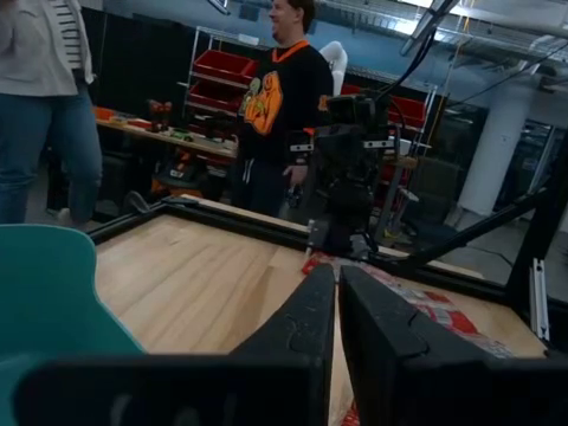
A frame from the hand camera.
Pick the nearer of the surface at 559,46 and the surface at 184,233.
The surface at 184,233

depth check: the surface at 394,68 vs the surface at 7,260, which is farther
The surface at 394,68

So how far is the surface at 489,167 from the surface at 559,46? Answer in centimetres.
149 centimetres

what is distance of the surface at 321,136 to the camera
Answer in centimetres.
55 centimetres

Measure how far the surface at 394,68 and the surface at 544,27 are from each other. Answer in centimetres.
168 centimetres

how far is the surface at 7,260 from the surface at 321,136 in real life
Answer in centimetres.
39 centimetres

